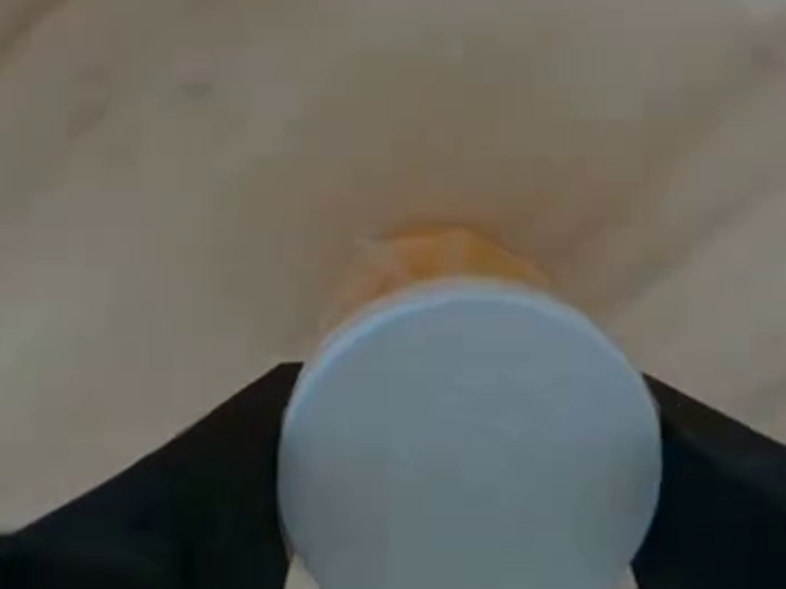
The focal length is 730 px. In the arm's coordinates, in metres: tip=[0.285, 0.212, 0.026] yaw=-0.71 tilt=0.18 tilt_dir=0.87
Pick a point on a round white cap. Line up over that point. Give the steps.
Round white cap: pixel (472, 457)
Spot straight below the gripper: (462, 405)
Offset right in the image ≈ -0.002 m
Offset up in the image ≈ 0.005 m, after correcting for the viewing angle (in raw pixels, the point is below the landing spot)
Image right, in the arm's axes = (cos(yaw), sin(yaw)) = (cos(-0.71), sin(-0.71)) = (0.758, -0.652)
Image up, in the arm's axes = (-sin(yaw), cos(yaw)) = (0.652, 0.758)
Move = offset right × image right + offset up × image up = -0.002 × (0.758, -0.652) + 0.005 × (0.652, 0.758) = (0.002, 0.005) m
New position = tip + move = (0.285, 0.212) + (0.002, 0.005) = (0.287, 0.217) m
Length of the move = √(0.002² + 0.005²) = 0.005 m
Already lined up (within 0.02 m)? 0.005 < 0.02, so yes
